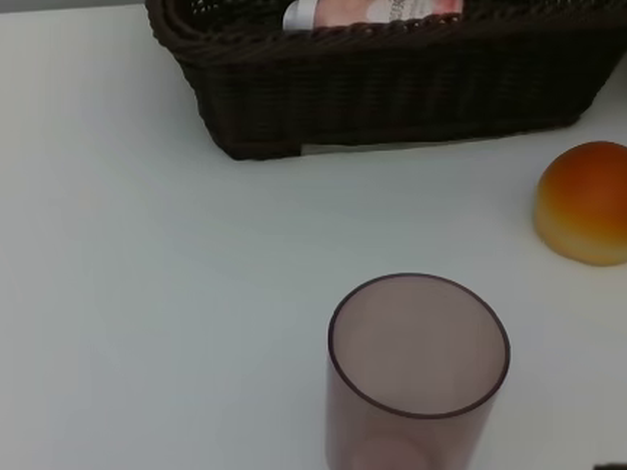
Depth estimate for the peach at column 598, row 202, please. Reply in plain English.
Relative to the camera, the peach at column 598, row 202 sits at a depth of 0.468 metres.
Depth estimate for the cup at column 417, row 388, please. Reply in plain English.
Relative to the camera, the cup at column 417, row 388 sits at a depth of 0.395 metres.
Depth estimate for the dark basket at column 410, row 84, please. Reply in plain English.
Relative to the camera, the dark basket at column 410, row 84 sits at a depth of 0.502 metres.
